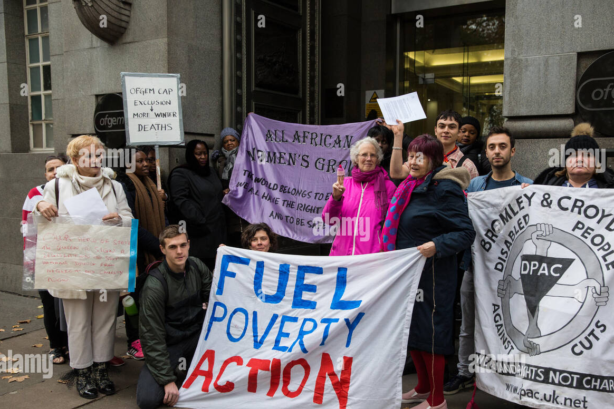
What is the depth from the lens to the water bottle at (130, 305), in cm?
535.2
